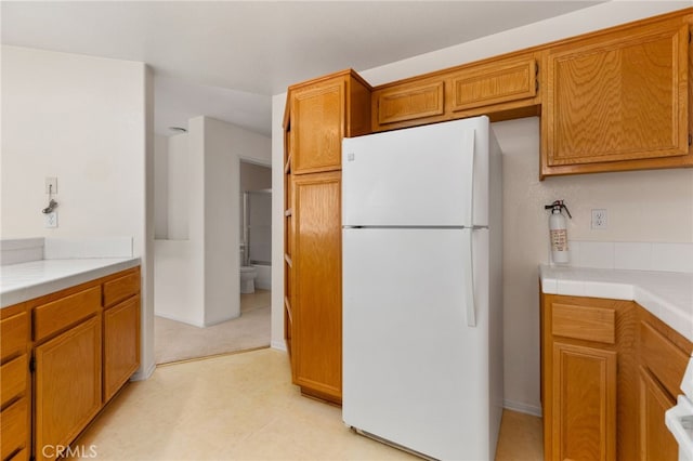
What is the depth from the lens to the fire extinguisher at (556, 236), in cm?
188.5
